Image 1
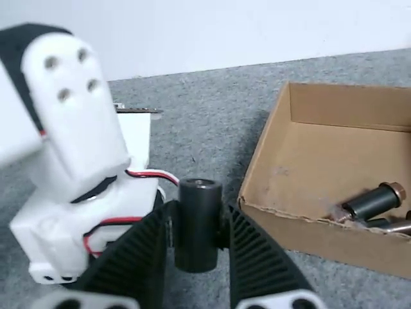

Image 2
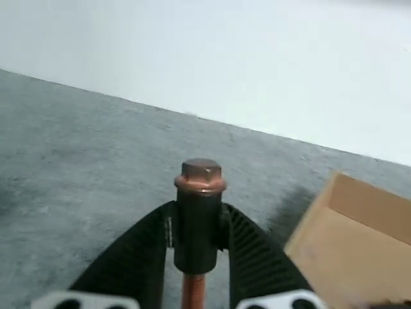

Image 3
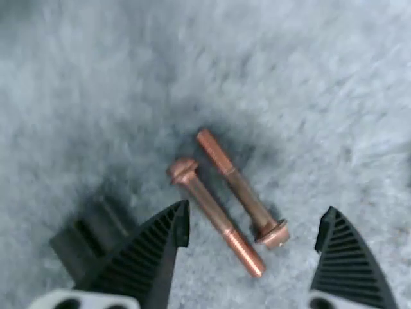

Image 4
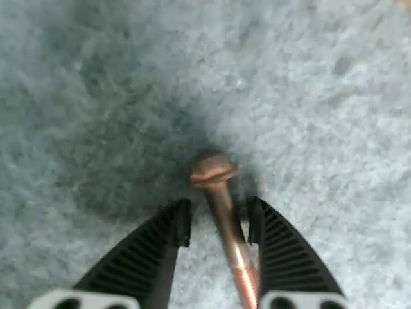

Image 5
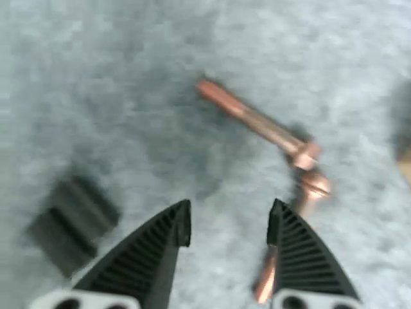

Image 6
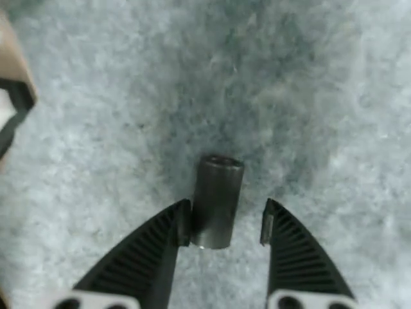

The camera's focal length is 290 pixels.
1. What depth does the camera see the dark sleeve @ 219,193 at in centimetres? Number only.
11.0
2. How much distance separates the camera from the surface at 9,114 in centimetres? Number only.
11.0
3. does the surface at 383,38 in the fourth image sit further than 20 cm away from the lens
No.
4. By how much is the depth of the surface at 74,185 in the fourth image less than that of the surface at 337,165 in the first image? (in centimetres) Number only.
14.8
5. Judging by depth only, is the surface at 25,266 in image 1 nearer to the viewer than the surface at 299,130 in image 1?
Yes.
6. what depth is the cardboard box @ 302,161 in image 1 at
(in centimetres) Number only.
27.2
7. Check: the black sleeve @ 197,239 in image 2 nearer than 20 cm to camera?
Yes.
